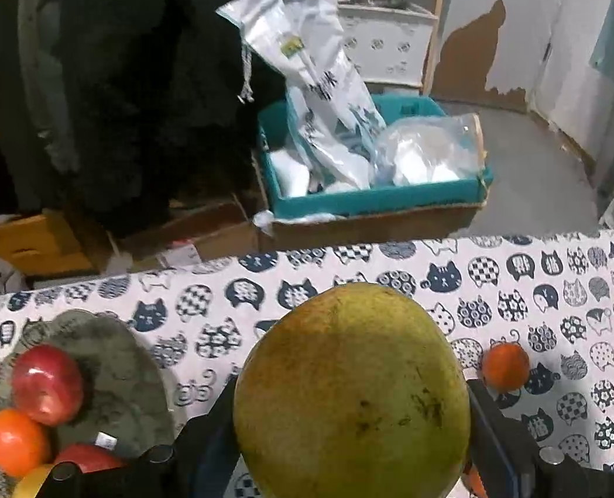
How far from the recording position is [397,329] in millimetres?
85

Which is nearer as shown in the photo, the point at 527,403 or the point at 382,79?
the point at 527,403

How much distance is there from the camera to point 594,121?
1.200 meters

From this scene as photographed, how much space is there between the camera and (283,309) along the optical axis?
12.77 inches

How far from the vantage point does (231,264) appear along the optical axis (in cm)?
34.5

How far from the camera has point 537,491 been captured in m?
0.051

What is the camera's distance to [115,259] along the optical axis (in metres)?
0.845

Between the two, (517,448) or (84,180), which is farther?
(84,180)

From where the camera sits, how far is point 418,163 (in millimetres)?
520

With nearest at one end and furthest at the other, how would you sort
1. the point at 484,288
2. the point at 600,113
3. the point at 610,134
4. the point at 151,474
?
the point at 151,474 → the point at 484,288 → the point at 610,134 → the point at 600,113

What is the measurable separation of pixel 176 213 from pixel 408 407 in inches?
32.37

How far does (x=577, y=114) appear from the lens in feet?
4.208

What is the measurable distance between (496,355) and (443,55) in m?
1.539

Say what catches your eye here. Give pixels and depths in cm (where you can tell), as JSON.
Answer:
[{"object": "grey-green plate", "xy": [121, 391], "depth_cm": 27.9}, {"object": "large green-yellow mango", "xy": [352, 419], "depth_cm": 7.0}, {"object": "small tangerine", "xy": [506, 366], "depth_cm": 26.5}, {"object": "yellow fruit", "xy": [27, 495]}, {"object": "red apple", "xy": [47, 383]}, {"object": "teal box", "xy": [373, 198], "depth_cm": 49.0}]

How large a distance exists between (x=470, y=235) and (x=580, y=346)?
67.9 centimetres

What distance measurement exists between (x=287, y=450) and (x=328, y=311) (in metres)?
0.037

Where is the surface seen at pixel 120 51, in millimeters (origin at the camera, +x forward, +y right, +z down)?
(370, -247, -259)

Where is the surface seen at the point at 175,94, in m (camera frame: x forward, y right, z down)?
(0.519, -0.218, -0.252)
